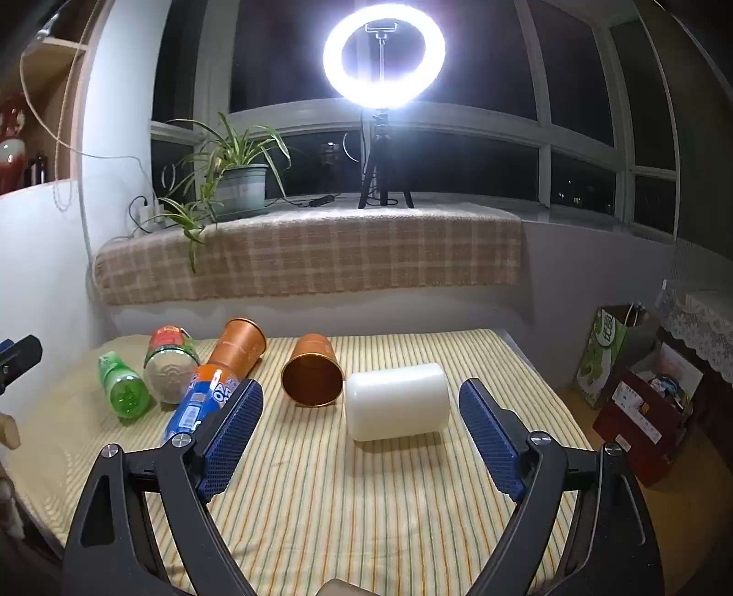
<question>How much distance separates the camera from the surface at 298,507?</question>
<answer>About 19.2 centimeters.</answer>
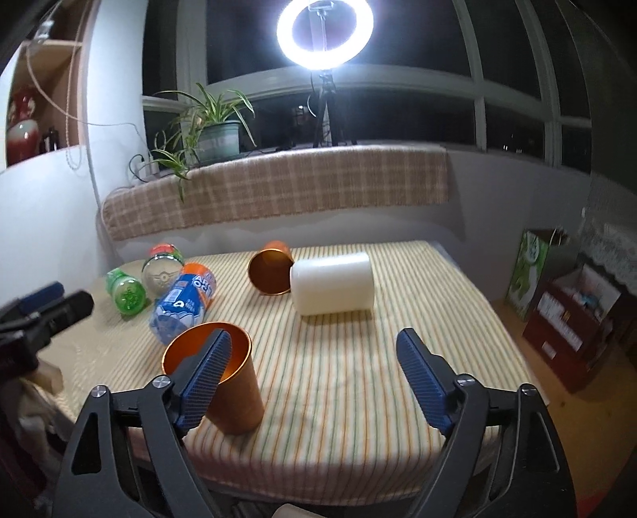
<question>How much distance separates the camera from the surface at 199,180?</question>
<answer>About 48.2 centimeters.</answer>
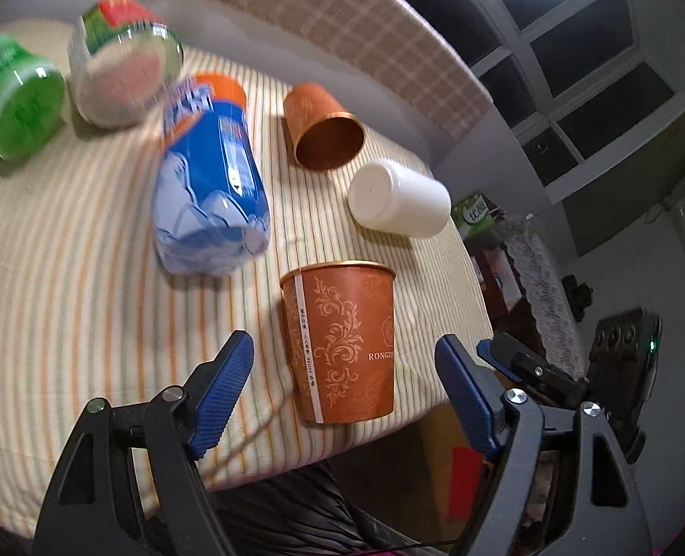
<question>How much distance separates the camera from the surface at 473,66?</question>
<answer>About 105.1 centimeters.</answer>
